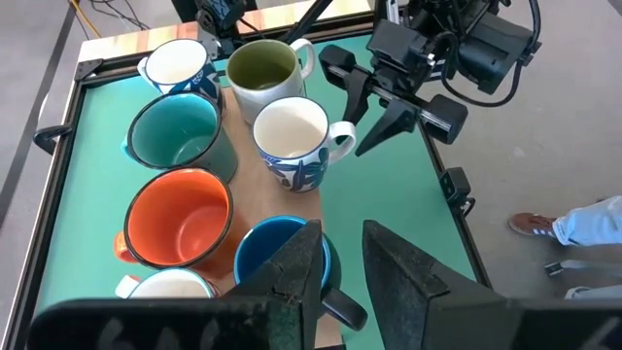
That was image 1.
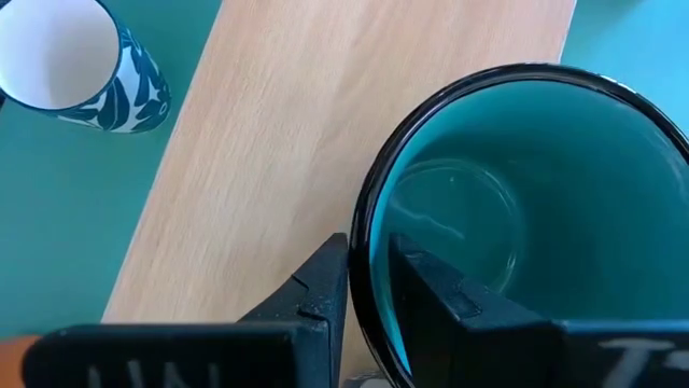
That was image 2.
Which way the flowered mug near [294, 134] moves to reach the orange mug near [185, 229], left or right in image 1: left.
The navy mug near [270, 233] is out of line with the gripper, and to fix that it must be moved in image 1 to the right.
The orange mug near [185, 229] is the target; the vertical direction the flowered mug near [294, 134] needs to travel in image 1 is down.
